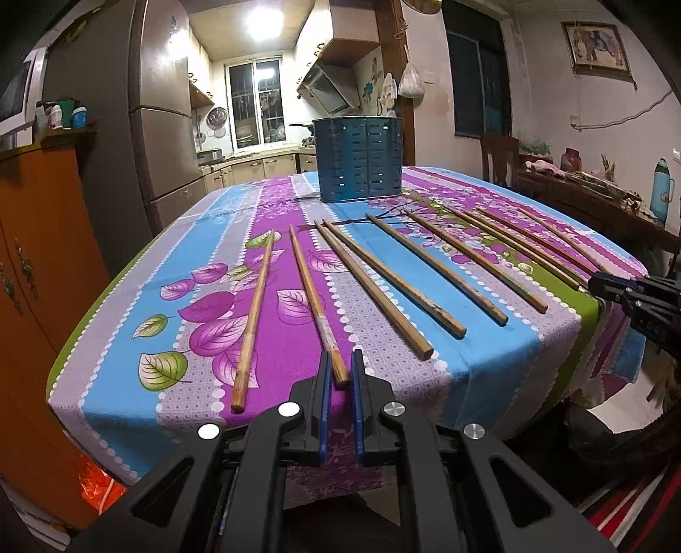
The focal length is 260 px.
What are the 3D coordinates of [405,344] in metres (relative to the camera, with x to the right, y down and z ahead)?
(0.038, 0.031, 0.145)

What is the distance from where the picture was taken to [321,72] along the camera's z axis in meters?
1.823

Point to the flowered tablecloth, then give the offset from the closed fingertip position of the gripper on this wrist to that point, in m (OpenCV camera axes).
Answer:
(490, 374), offset (0.086, 0.014, -0.005)

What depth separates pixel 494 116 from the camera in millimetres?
1616

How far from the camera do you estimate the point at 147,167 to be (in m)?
0.637

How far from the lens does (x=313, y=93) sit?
7.825 ft

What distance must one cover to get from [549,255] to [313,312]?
0.858 feet

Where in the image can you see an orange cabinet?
(38, 255)

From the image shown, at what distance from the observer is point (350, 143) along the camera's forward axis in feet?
1.198

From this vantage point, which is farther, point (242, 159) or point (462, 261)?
point (242, 159)

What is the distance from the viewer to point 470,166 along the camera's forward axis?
5.567 feet

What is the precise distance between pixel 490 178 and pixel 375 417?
226.6 cm

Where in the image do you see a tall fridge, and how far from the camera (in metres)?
(162, 128), 0.691 metres

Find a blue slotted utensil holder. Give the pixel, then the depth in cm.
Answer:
(360, 162), 38.5 cm

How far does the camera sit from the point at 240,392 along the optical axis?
11.8 cm

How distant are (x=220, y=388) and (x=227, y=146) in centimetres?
370.8

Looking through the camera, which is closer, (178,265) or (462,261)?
(462,261)

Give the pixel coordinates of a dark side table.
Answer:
(596, 204)

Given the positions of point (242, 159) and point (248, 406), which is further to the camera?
point (242, 159)

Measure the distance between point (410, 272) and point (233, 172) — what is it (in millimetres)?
3207

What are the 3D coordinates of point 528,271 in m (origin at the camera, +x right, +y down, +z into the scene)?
(0.180, -0.017, 0.202)

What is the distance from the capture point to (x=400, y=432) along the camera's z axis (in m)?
0.067
